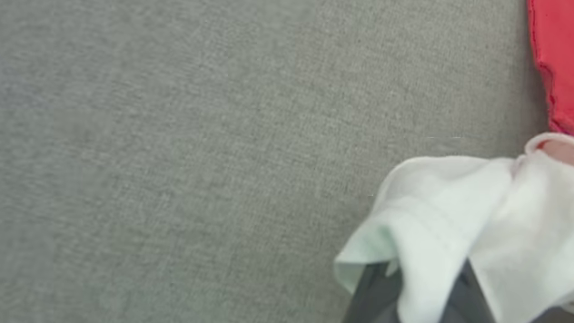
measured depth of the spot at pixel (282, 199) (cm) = 17.3
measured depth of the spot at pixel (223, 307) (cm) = 15.6
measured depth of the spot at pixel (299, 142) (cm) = 18.4
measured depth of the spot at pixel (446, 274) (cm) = 6.9
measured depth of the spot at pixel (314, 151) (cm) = 18.2
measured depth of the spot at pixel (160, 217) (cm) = 16.8
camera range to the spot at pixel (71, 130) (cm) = 18.2
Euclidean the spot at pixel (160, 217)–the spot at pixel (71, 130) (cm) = 4.6
